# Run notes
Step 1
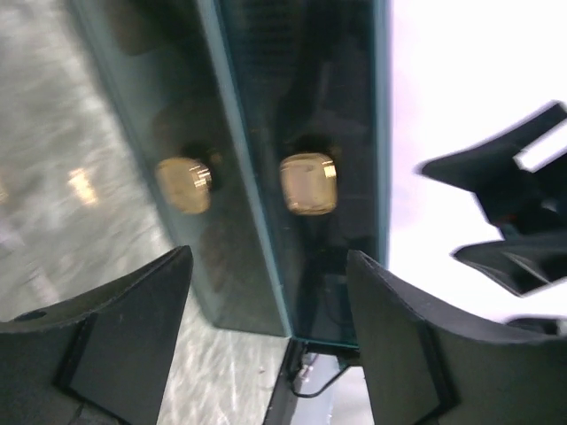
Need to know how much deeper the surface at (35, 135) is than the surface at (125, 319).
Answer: 8.6 cm.
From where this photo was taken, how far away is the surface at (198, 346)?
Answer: 31.7 cm.
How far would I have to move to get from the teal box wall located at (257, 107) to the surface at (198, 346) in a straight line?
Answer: 23.0 cm.
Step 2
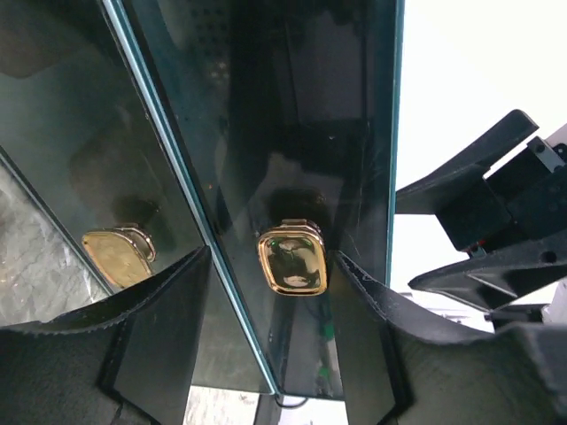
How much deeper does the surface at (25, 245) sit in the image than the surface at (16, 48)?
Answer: 4.4 cm.
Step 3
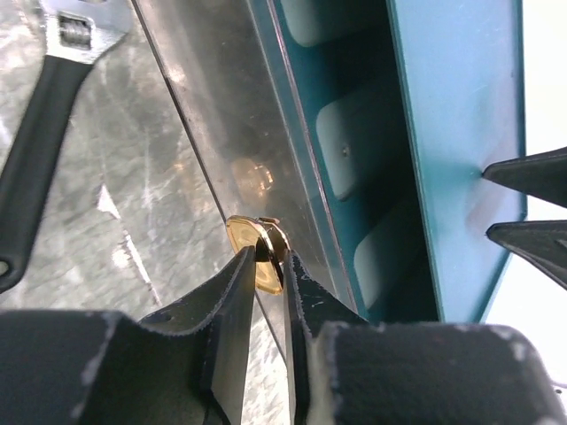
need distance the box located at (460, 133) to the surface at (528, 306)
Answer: 70.3 cm.
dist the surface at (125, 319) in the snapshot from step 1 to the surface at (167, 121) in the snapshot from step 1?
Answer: 15.7 cm.
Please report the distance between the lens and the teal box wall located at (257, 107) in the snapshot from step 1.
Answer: 18.8 cm.
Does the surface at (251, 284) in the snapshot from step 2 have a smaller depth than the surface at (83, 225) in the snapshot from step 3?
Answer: Yes.
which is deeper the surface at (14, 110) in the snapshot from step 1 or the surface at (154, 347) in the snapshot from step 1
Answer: The surface at (14, 110) in the snapshot from step 1.
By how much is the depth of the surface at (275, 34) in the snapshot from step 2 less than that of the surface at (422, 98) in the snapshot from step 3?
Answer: 7.9 cm.
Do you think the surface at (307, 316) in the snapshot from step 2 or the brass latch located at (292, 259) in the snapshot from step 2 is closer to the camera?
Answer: The brass latch located at (292, 259) in the snapshot from step 2.
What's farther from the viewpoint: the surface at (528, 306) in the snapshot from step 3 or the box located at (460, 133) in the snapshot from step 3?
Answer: The surface at (528, 306) in the snapshot from step 3.
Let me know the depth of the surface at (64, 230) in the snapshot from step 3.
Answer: 20.3 cm.
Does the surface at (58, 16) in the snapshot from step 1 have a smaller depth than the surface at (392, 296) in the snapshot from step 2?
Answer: No.
